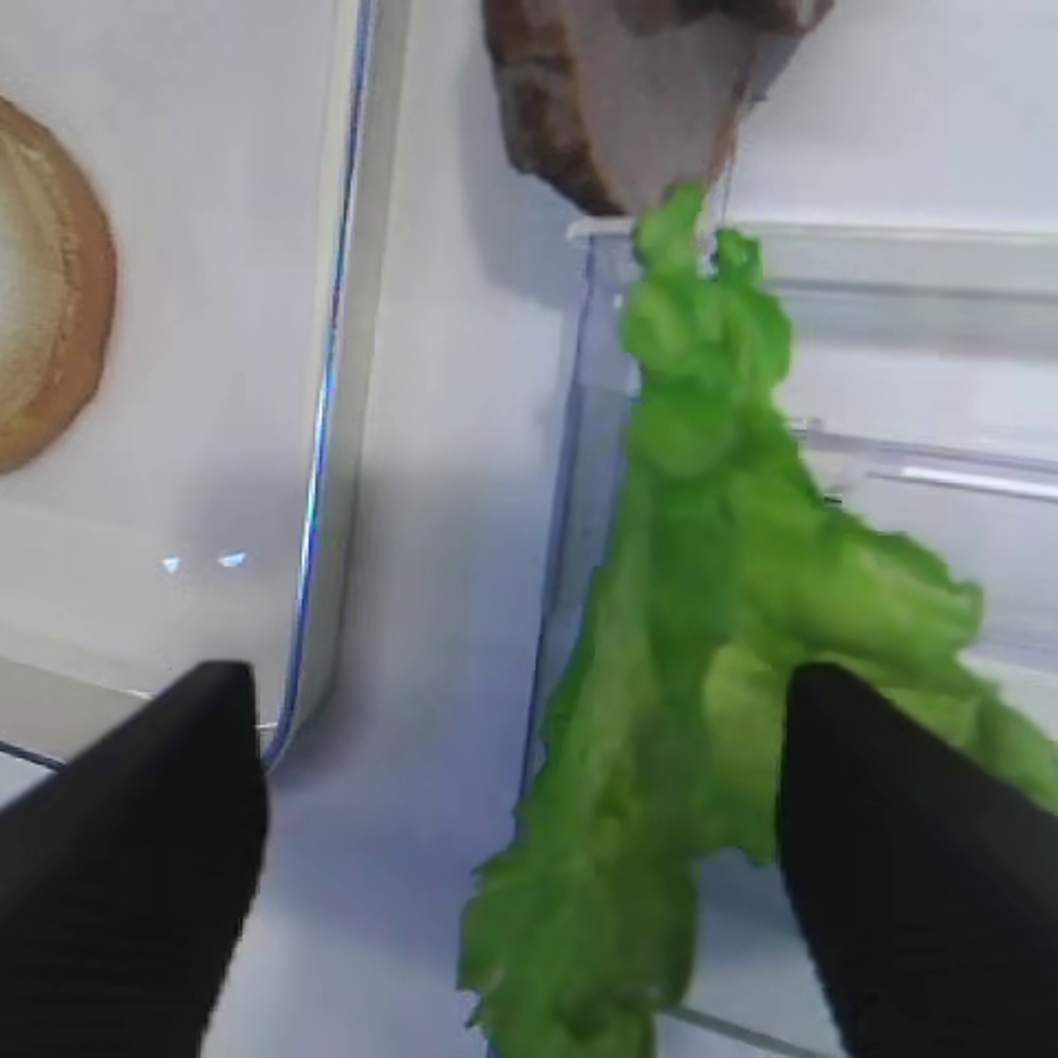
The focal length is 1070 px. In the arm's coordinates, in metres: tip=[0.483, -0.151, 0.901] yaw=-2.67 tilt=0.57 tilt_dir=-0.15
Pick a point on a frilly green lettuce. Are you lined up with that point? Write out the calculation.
Frilly green lettuce: at (724, 574)
Where the gripper would land: (578, 690)
Offset right in the image ≈ 0.020 m
Offset up in the image ≈ 0.017 m
Image right, in the arm's axes = (cos(yaw), sin(yaw)) = (cos(-2.67), sin(-2.67)) = (-0.891, -0.454)
Image up, in the arm's axes = (-sin(yaw), cos(yaw)) = (0.454, -0.891)
Move = offset right × image right + offset up × image up = 0.020 × (-0.891, -0.454) + 0.017 × (0.454, -0.891) = (-0.010, -0.024) m
New position = tip + move = (0.483, -0.151) + (-0.010, -0.024) = (0.473, -0.175) m
Length of the move = √((-0.010)² + (-0.024)²) = 0.026 m
Lined up (within 0.02 m)? 0.026 ≥ 0.02, so no
